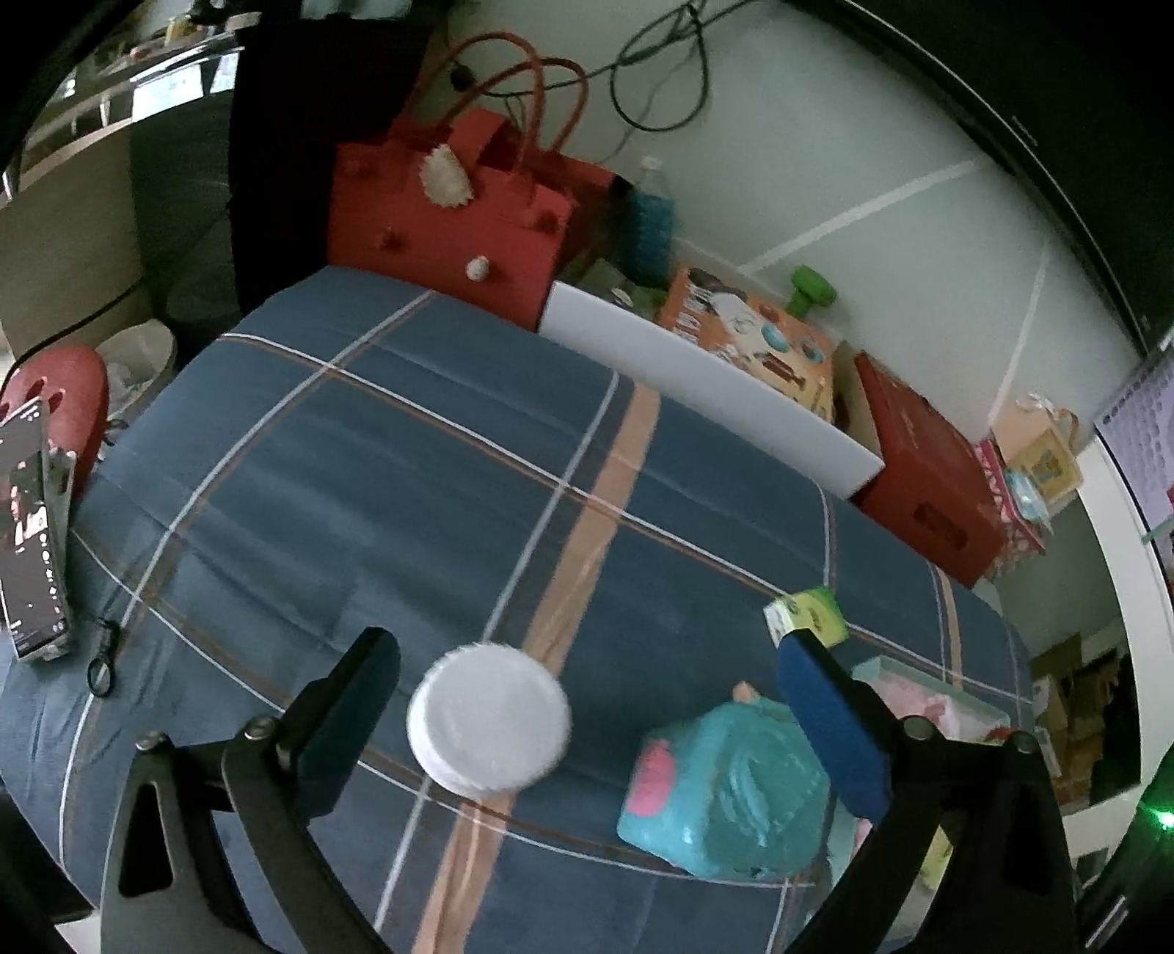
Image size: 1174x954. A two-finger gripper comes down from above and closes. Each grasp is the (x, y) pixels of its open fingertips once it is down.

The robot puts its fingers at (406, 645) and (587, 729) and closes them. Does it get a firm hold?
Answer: Yes

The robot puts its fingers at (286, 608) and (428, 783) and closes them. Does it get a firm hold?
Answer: No

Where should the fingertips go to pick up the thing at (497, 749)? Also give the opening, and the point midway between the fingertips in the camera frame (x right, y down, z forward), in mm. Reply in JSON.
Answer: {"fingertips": [[433, 644], [527, 805]], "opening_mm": 73, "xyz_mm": [-40, 83, 152]}

